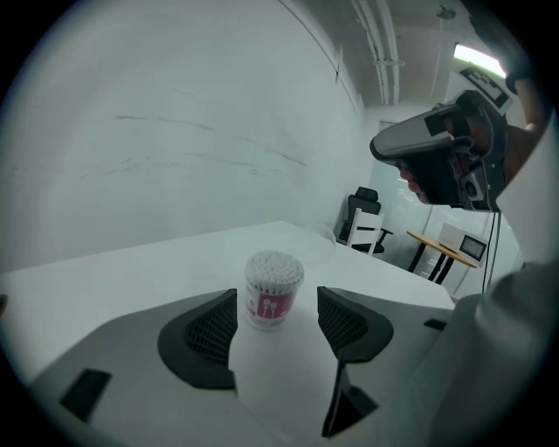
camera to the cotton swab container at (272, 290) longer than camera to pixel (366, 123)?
no
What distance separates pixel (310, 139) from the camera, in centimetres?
79.8 cm
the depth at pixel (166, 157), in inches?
12.1 in
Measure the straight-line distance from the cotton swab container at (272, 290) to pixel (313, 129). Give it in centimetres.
101.4 cm
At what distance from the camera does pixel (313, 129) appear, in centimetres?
78.2 cm
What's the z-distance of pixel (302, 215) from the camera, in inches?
40.9 in
